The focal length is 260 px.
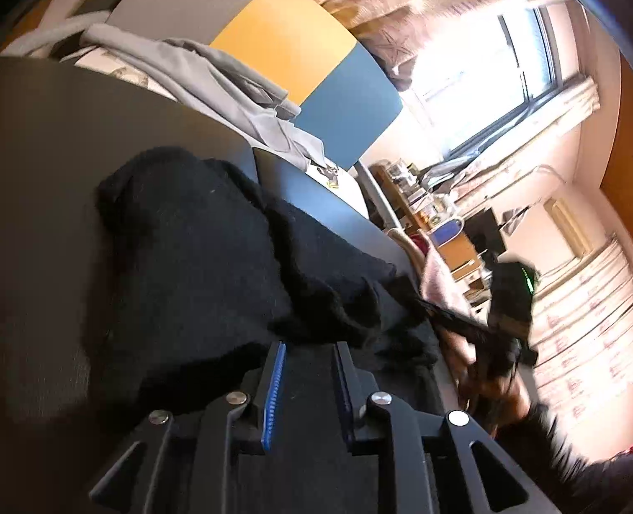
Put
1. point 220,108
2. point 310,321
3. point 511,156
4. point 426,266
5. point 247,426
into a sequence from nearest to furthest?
point 247,426, point 310,321, point 220,108, point 426,266, point 511,156

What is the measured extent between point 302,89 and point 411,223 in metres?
0.827

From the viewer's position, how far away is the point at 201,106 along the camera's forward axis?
452 mm

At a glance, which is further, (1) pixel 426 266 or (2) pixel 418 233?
(2) pixel 418 233

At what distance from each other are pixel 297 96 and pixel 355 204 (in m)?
0.420

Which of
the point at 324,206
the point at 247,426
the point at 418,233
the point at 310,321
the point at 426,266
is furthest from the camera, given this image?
the point at 418,233

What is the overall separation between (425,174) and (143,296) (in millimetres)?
1747

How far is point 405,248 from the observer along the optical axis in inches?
27.21

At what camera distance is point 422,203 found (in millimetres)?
1363

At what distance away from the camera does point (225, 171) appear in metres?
0.191

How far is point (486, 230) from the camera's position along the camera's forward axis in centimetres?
224.6

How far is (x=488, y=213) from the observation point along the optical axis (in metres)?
2.101

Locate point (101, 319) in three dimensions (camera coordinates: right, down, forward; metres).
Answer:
(-0.107, 0.029, 0.092)

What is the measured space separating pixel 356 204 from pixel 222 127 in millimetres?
605

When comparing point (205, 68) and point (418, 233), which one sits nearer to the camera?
point (205, 68)

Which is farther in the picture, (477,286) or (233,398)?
(477,286)

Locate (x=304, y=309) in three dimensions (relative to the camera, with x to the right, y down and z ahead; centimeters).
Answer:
(-0.9, 3.9, 18.5)

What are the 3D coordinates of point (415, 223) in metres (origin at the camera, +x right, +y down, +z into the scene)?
(0.493, -0.172, 1.214)

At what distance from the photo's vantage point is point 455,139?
1.503m

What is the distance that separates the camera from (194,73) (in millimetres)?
430

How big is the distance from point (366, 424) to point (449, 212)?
66.42 inches

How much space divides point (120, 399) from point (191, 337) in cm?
4.8

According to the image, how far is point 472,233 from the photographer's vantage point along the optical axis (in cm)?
231.7
